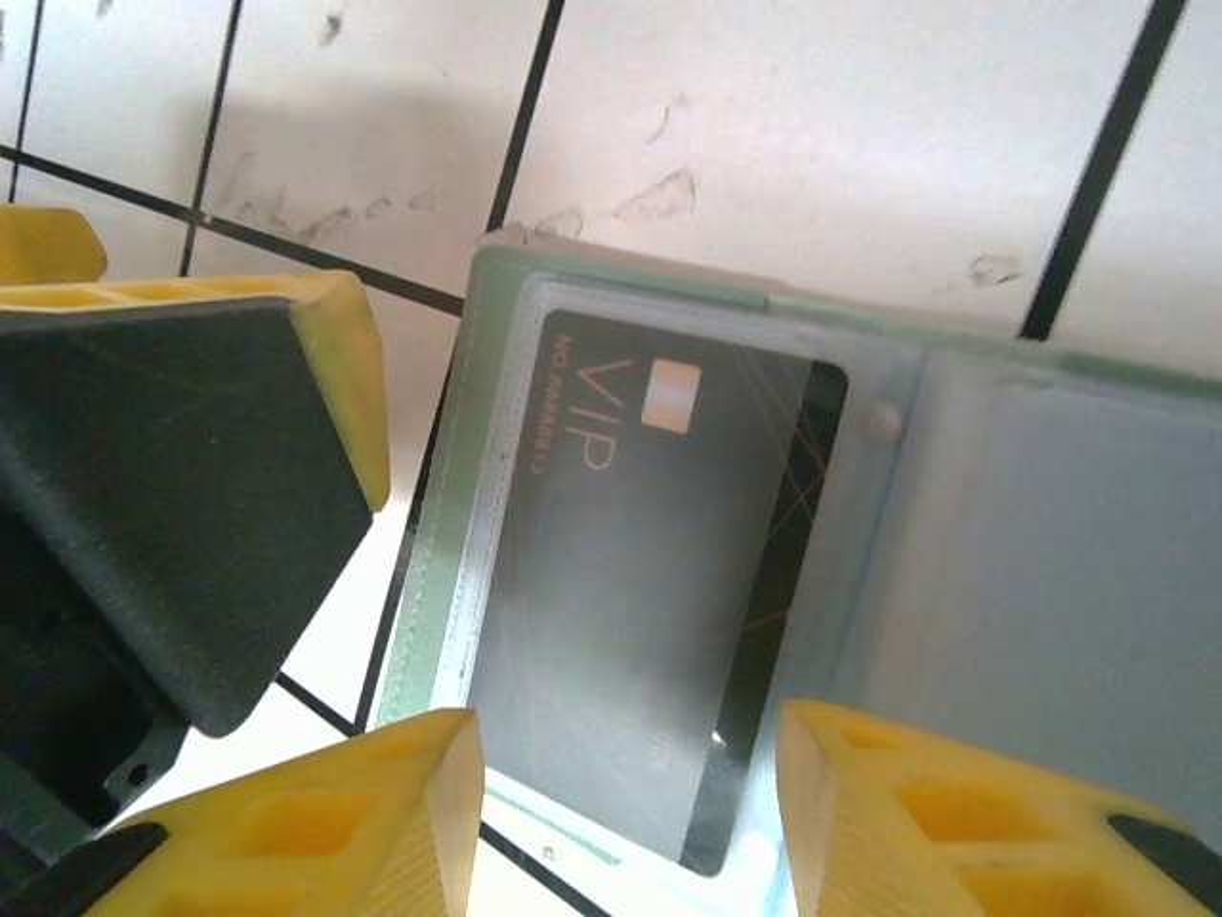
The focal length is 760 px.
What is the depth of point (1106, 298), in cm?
10.2
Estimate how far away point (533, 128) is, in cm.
14.7
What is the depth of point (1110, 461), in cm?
10.2
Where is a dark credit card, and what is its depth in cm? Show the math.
Pixel: (669, 472)
Edge pixels: (579, 813), (699, 339)
Span in pixels = √((699 − 579)² + (813 − 339)²) = 489 px
True span ≈ 9.0 cm
Depth = focal length × true span / span in pixels = 760 × 9.0 / 489 = 14.0 cm
